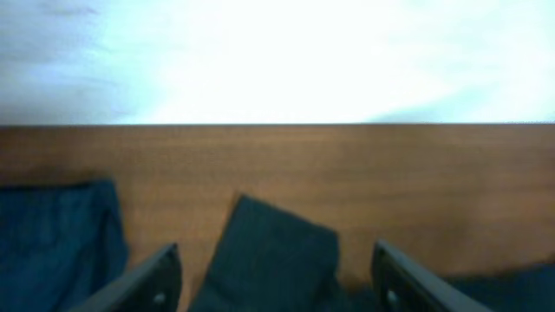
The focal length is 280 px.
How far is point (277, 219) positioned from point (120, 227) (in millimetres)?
170

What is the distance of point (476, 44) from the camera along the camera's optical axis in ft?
0.94

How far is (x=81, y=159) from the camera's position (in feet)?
1.09

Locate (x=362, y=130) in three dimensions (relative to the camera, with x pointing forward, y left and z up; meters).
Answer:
(0.400, -0.119, 0.037)

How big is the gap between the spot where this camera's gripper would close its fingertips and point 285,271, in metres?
0.23

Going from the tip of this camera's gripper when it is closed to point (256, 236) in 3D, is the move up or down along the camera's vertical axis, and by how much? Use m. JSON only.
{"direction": "down", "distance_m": 0.057}

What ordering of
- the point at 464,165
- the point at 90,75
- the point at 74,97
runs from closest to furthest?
the point at 90,75, the point at 74,97, the point at 464,165

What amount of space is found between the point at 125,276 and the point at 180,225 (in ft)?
0.86

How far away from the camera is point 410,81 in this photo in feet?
1.09

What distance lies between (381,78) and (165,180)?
28.0 cm

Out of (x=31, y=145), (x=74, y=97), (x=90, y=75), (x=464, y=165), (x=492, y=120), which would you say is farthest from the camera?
(x=492, y=120)

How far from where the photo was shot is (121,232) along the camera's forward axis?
297 mm

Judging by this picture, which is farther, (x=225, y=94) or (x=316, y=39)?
(x=225, y=94)

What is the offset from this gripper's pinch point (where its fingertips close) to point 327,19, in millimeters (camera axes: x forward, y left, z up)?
(148, -44, 153)

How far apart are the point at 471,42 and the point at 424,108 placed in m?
0.12

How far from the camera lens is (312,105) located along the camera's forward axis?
1.175ft

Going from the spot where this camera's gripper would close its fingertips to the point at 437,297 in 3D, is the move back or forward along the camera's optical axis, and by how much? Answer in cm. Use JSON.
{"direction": "back", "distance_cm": 3.6}

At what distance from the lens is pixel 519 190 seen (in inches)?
15.52

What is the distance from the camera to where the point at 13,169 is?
317 mm

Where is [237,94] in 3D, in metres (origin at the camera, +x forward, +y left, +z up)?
(0.326, 0.047, 0.071)

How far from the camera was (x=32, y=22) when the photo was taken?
0.22 m

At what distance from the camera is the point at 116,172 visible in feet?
1.08

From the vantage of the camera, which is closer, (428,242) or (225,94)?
(225,94)

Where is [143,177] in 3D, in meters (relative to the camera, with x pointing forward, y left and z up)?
(0.333, 0.159, -0.025)

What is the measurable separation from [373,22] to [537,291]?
14.79 inches

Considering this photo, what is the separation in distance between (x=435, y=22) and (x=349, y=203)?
0.701 ft

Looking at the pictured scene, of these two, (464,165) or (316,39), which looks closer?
(316,39)
